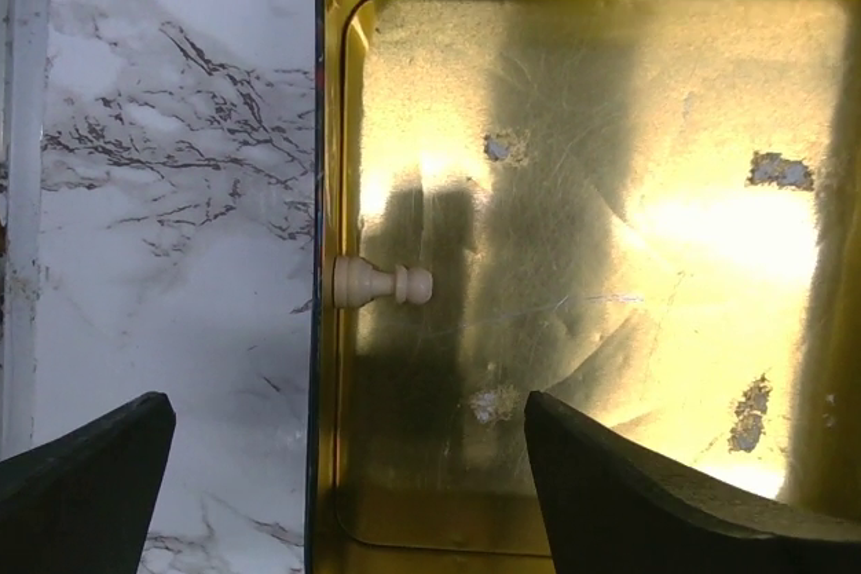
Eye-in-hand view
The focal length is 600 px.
How far left or right of the fingertips is the gold tray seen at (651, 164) in millimeters? Roughly is fine. Leave out the unit. Use signs: + is left.

-88

Estimate how much forward motion is left before the fingertips draw even with the gold tray. In millimeters, please. Roughly is fine. Leave out the unit.

65

